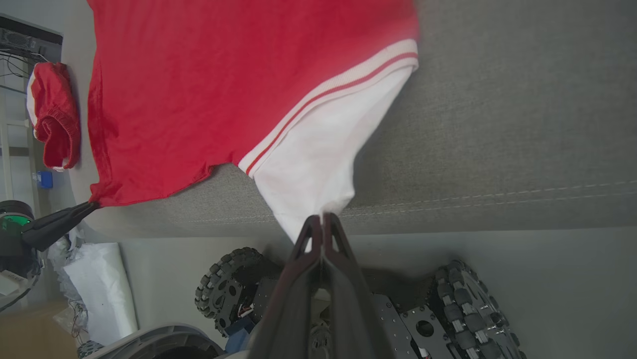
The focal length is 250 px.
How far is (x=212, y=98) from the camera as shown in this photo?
23.0cm

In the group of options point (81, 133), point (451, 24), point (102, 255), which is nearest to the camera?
point (451, 24)

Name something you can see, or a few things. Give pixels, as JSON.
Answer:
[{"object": "white sleeve", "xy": [318, 164]}]

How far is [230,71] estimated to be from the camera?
0.215 meters

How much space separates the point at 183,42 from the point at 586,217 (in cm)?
33.8

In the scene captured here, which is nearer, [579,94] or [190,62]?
[579,94]

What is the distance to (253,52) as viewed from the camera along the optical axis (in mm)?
201

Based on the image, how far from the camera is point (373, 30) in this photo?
0.497 feet

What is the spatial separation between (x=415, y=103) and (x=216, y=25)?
0.616 feet

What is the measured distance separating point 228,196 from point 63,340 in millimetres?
1963

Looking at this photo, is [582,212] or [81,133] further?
[81,133]

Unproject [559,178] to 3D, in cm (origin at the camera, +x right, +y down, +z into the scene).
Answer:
(12.2, -1.0, 12.0)

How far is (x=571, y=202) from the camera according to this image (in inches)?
4.72

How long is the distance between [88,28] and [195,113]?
15.24 inches

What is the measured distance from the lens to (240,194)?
0.235m

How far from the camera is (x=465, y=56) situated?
0.134 m

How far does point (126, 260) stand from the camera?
132.9 centimetres

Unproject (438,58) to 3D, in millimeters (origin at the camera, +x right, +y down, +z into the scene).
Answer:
(70, -81, 141)
